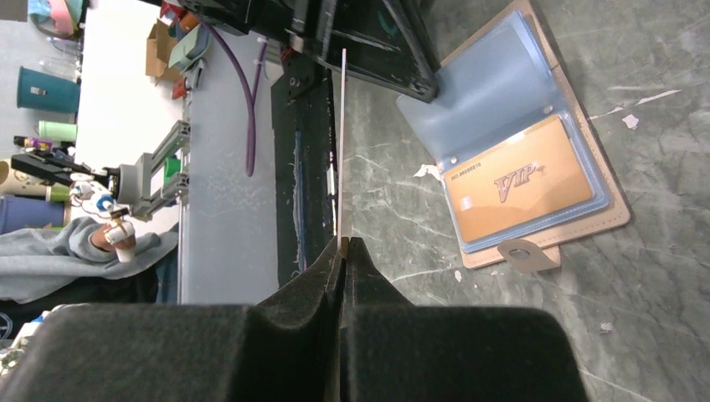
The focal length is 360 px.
1. Left/right offset of the gold VIP card with respect to the end effector? Measure in centimeters.
Around 10.6 centimetres right.
2. How far does the hand need to go straight ahead to be even with the gold VIP card? Measure in centimeters.
Estimated 7.6 centimetres.
